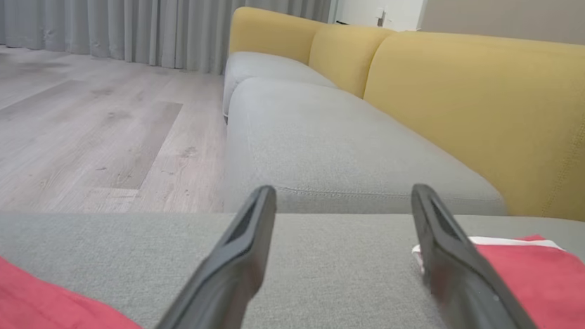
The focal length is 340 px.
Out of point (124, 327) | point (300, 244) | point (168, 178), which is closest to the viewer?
point (124, 327)

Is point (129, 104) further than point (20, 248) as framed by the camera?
Yes

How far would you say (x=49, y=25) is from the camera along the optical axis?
3.088m

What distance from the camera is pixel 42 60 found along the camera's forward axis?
107.89 inches

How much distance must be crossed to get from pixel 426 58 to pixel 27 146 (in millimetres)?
1444

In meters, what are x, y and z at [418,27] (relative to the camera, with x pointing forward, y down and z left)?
(1.761, -0.730, -0.666)

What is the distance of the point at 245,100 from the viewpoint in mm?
1126

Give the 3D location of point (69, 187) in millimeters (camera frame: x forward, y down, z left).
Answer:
(1120, 69, 666)

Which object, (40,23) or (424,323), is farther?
(40,23)

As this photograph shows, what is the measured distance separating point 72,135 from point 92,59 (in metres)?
1.935

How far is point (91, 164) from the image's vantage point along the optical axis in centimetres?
128.5

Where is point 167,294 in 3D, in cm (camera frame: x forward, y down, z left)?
(25.8, 9.4, 8.8)

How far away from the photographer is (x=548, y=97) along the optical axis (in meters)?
0.661

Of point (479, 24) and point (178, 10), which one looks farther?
point (178, 10)

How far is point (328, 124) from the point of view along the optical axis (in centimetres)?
85.0

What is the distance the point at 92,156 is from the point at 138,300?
1257mm

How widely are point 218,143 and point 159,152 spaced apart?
0.279 meters

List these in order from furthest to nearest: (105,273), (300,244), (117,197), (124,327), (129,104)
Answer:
1. (129,104)
2. (117,197)
3. (300,244)
4. (105,273)
5. (124,327)

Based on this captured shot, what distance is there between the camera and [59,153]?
1324 mm

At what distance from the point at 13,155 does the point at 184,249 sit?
1266 millimetres

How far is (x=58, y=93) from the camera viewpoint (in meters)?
2.005

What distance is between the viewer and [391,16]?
2.048 m

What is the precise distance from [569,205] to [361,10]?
2.285 meters
